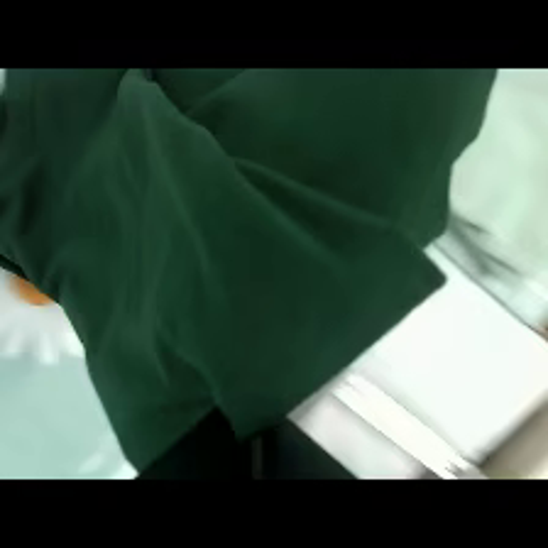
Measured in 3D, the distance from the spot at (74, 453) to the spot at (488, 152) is 14.5 inches.
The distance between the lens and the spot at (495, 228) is 15.7 inches.
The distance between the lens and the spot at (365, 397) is 16.7 inches.
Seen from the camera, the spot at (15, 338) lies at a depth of 15.5 inches.
